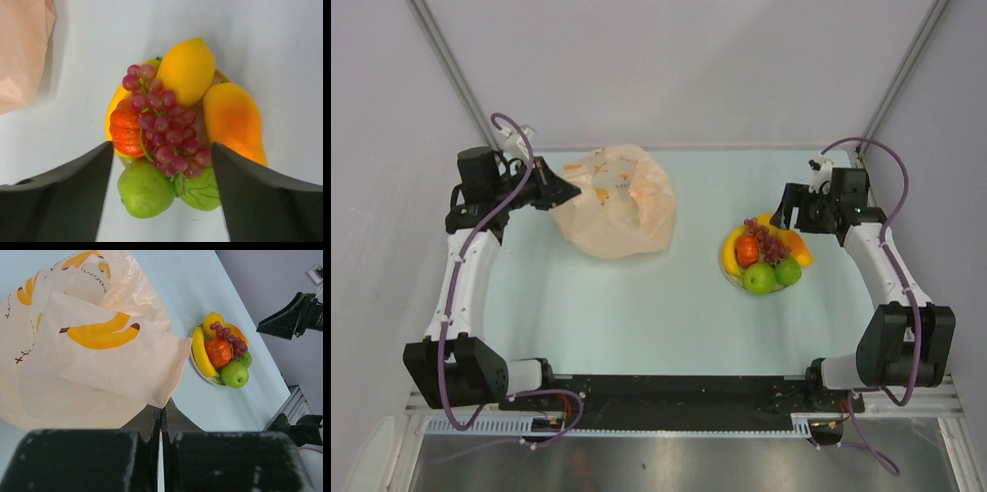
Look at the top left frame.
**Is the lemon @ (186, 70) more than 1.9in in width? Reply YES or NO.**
YES

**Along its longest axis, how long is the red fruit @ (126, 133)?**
I'd put the red fruit @ (126, 133) at 2.9in.

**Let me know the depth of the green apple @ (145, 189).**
Somewhere near 9.5in.

